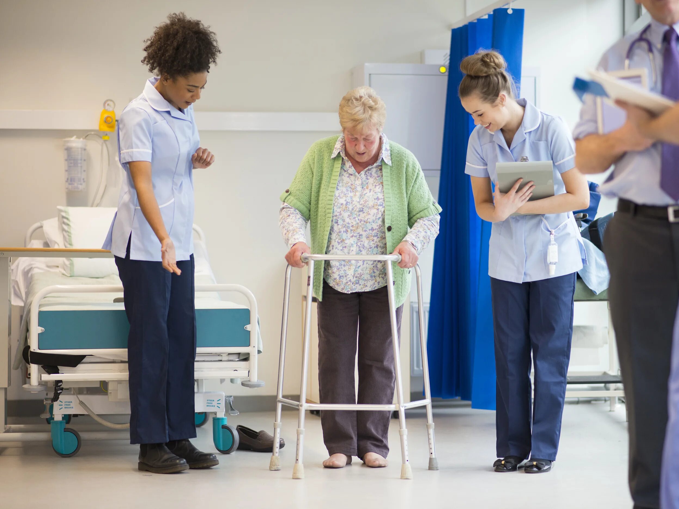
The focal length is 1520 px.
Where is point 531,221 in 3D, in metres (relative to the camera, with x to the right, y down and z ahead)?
(0.74, -0.13, 5.84)

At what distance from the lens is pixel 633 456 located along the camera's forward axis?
10.6 feet

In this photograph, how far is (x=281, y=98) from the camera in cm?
912

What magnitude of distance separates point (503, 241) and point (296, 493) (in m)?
1.33

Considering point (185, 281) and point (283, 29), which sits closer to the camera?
point (185, 281)

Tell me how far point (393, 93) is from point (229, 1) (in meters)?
1.14

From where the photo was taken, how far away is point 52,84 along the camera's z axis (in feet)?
28.7

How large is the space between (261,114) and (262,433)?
2634 millimetres

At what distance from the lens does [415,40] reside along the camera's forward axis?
930 centimetres

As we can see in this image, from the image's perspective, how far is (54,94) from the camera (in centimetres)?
874

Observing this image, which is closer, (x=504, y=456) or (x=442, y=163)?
(x=504, y=456)

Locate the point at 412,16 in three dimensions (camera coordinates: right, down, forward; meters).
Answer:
(0.44, -1.46, 9.28)

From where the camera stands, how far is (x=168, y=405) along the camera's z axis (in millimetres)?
5968

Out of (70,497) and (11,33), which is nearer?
(70,497)

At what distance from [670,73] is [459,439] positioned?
14.6 feet

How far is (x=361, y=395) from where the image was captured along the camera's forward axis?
609cm

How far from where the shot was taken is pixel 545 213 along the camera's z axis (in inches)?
223

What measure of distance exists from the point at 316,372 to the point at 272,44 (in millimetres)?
2033

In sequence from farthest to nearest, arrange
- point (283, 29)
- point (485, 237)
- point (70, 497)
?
point (283, 29)
point (485, 237)
point (70, 497)

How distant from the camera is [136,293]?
5672 millimetres

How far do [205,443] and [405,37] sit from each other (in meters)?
3.20

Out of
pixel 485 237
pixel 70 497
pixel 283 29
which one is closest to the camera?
pixel 70 497

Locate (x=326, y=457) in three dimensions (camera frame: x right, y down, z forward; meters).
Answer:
(-0.06, 0.87, 6.55)
